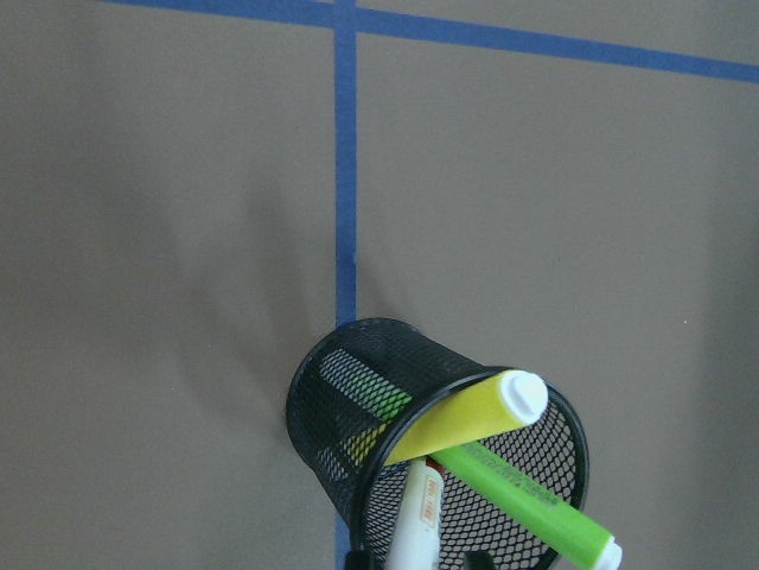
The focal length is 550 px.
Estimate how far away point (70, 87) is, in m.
0.198
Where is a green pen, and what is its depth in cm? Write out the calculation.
Location: (552, 519)
Edge pixels: (518, 520), (541, 487)
Size in pixels = √((541 - 518)² + (520 - 487)²) = 40 px
True size ≈ 1.3 cm
Depth = focal length × true size / size in pixels = 550 × 1.3 / 40 = 17.9 cm
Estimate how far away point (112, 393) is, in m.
0.219
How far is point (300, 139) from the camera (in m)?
0.233
